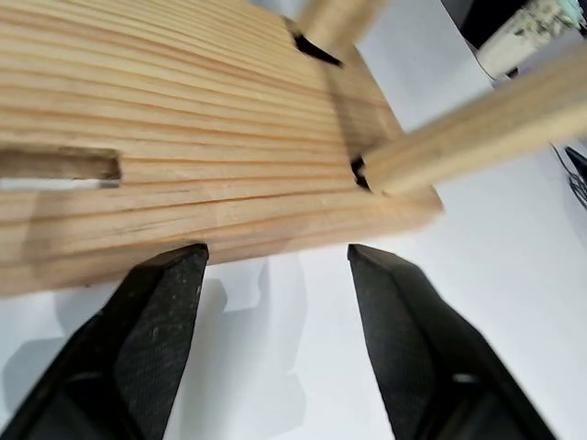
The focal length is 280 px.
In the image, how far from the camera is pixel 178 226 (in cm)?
9.5

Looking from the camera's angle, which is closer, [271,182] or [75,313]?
[75,313]

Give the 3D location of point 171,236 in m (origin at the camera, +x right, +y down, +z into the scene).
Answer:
(-0.038, 0.000, 0.093)

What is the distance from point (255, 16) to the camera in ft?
0.553

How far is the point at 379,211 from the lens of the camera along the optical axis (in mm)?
152

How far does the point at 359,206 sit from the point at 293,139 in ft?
0.157

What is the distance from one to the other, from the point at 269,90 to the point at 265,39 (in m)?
0.042

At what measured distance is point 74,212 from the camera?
0.268 ft

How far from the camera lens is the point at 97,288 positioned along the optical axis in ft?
0.294

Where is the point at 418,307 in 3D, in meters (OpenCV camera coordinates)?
(0.029, 0.016, 0.061)

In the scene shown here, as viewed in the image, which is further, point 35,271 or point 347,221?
point 347,221

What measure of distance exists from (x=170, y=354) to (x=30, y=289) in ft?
0.151

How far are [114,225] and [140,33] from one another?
9.0 cm

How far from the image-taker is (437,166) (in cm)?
12.7

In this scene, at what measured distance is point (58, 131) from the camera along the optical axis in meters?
0.088

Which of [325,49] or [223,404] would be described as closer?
[223,404]

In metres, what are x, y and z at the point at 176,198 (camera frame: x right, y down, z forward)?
(-0.039, -0.013, 0.098)

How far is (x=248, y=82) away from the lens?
5.54 inches

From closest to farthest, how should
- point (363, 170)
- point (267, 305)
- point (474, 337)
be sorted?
1. point (474, 337)
2. point (267, 305)
3. point (363, 170)

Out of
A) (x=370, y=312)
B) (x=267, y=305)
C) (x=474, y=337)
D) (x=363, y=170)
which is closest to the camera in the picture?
(x=474, y=337)

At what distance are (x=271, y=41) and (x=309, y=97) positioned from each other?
4.2cm

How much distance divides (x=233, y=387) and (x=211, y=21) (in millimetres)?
172

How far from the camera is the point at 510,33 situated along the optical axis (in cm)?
48.0
